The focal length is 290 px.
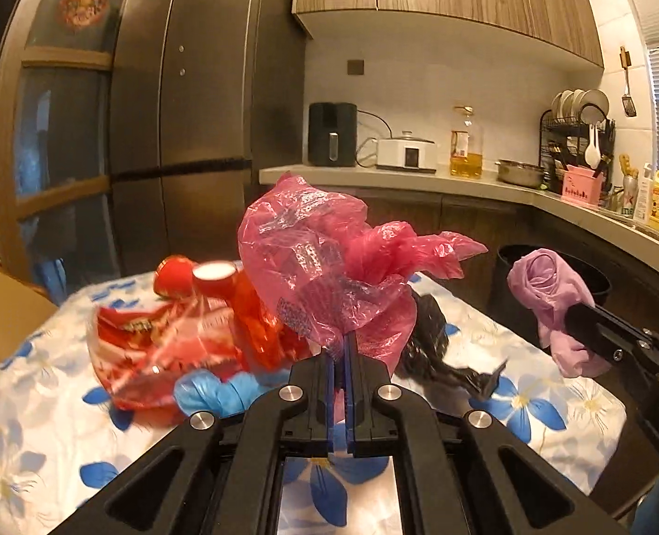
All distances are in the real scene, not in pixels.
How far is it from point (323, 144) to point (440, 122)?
63.4 centimetres

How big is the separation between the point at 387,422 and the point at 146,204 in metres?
1.187

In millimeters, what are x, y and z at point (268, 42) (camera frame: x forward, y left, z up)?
(806, 232, 820)

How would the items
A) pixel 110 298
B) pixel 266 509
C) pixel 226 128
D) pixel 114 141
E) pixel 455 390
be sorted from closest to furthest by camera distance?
pixel 266 509 → pixel 455 390 → pixel 110 298 → pixel 226 128 → pixel 114 141

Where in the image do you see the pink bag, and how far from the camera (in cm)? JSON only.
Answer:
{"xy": [322, 265], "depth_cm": 11.8}

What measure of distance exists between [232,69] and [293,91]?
50.8 centimetres

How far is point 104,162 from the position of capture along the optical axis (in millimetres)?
944

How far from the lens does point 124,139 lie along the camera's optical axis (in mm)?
873

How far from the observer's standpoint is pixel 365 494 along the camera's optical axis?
0.515 feet

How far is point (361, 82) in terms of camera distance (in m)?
1.259

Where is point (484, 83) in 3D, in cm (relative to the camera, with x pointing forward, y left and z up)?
(112.7, -80.3, 96.7)

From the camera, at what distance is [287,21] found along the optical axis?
0.905m

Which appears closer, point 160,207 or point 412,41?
point 160,207

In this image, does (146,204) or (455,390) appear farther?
(146,204)

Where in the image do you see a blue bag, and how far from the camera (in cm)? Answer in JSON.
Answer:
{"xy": [210, 393], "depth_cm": 17.8}

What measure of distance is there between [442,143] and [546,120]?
0.653 metres

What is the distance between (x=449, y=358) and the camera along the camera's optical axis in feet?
0.961

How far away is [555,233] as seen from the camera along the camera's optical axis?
690mm

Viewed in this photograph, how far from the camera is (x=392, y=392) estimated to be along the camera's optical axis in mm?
77
